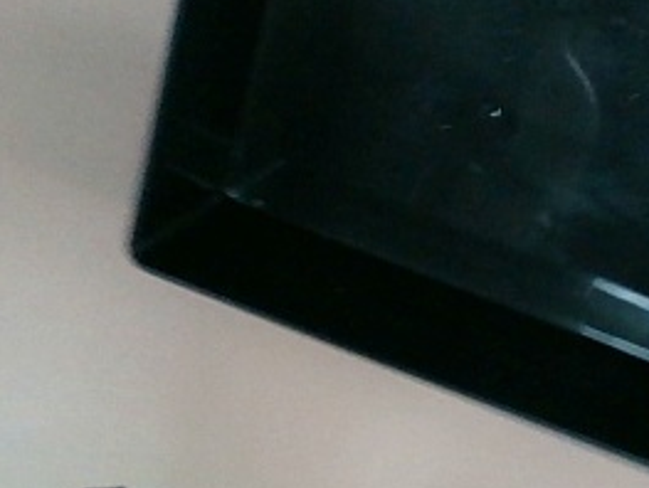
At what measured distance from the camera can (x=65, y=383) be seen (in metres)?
0.74

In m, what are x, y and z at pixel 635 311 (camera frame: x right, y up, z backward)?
(0.186, -0.041, -0.559)

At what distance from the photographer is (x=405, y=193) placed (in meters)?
0.59

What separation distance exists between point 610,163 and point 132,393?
38.5cm

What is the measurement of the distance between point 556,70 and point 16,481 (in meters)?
0.53

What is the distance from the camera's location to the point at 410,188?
1.920 ft

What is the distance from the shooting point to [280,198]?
62.1 centimetres

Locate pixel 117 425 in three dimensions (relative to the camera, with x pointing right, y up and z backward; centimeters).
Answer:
(-14.7, -13.0, -74.0)

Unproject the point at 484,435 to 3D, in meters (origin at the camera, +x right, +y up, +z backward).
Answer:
(0.106, -0.124, -0.630)

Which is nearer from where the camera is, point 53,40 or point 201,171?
point 201,171

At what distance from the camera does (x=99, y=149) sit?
66.0cm

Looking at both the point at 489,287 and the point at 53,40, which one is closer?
the point at 489,287

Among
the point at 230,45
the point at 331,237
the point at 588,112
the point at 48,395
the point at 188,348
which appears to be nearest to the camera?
the point at 588,112

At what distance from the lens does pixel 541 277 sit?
0.57m

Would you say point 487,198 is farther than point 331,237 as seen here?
No

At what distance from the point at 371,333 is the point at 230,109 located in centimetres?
16.3

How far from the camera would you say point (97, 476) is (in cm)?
76.6

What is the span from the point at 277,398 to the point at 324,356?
51mm

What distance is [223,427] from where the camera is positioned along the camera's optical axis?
0.70 meters

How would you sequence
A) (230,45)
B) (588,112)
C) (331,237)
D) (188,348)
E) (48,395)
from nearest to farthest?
1. (588,112)
2. (230,45)
3. (331,237)
4. (188,348)
5. (48,395)

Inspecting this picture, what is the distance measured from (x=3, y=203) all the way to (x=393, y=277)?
290 millimetres

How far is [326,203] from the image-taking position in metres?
0.61
